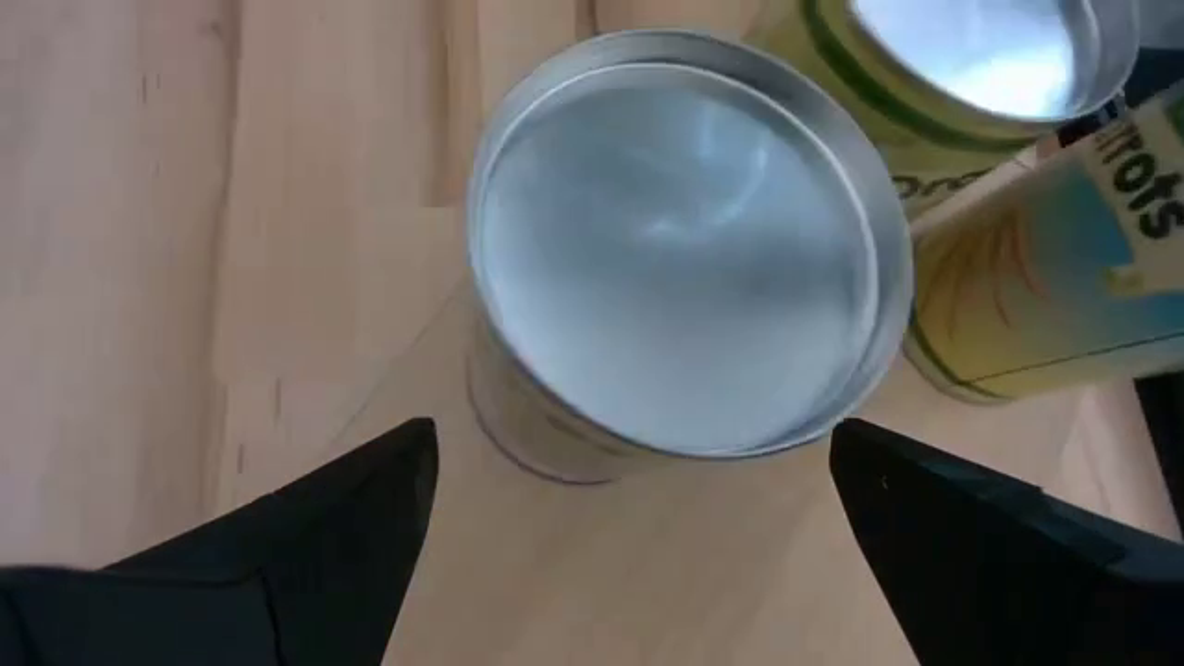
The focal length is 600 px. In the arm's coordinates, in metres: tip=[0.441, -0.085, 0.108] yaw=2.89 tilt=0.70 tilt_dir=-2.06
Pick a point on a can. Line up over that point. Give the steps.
Can: at (692, 261)
Spot straight below the gripper: (645, 438)
Error right in the image ≈ 0.002 m
Error up in the image ≈ 0.025 m
Image right, in the arm's axes = (cos(yaw), sin(yaw)) = (cos(2.89), sin(2.89)) = (-0.969, 0.249)
Image up, in the arm's axes = (-sin(yaw), cos(yaw)) = (-0.249, -0.969)
Move = error right × image right + error up × image up = 0.002 × (-0.969, 0.249) + 0.025 × (-0.249, -0.969) = (-0.008, -0.024) m
Goal = tip + move = (0.441, -0.085) + (-0.008, -0.024) = (0.433, -0.109) m
Distance to move = √((-0.008)² + (-0.024)²) = 0.025 m
Lined up already (within 0.02 m)? 0.025 ≥ 0.02, so no
